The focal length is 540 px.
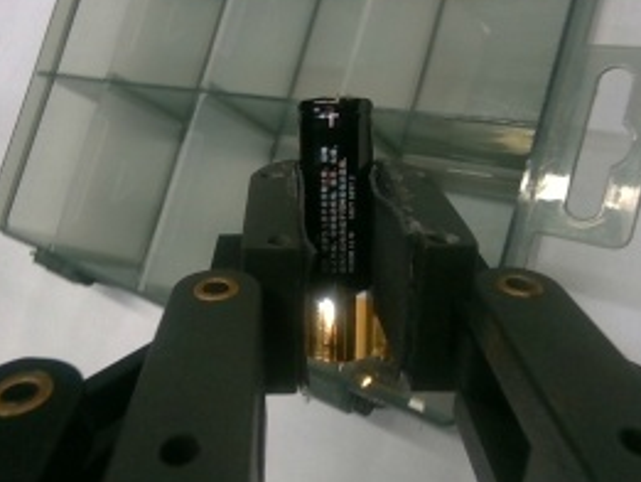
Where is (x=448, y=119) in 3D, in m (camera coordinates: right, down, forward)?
(0.029, -0.027, 0.120)

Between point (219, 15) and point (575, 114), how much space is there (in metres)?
0.157

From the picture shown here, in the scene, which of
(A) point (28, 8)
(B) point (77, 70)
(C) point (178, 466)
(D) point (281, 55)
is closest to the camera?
(C) point (178, 466)

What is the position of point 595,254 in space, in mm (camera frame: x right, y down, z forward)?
(70, 3, 139)

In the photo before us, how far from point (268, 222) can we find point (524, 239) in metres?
0.058

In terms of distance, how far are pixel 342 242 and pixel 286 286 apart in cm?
2.0

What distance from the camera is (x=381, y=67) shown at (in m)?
0.145

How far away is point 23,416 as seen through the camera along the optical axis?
0.055 meters

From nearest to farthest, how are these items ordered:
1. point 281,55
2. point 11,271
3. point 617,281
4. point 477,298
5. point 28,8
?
1. point 477,298
2. point 617,281
3. point 281,55
4. point 11,271
5. point 28,8

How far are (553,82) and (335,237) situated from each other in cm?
5.8

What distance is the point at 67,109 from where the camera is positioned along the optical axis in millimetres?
217

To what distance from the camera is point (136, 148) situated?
0.199 m

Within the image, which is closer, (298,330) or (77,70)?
(298,330)

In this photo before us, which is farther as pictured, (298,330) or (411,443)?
(411,443)

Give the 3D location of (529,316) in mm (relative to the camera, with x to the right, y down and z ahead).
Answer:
(26, 9, 68)

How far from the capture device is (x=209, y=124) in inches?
6.35

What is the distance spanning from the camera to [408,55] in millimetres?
158

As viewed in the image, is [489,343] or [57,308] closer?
[489,343]

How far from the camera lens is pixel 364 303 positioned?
3.64 inches

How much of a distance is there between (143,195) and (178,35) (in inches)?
2.51

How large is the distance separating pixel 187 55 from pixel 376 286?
15.7cm

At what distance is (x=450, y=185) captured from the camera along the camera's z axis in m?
0.158

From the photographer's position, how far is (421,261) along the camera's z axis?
7.4 centimetres
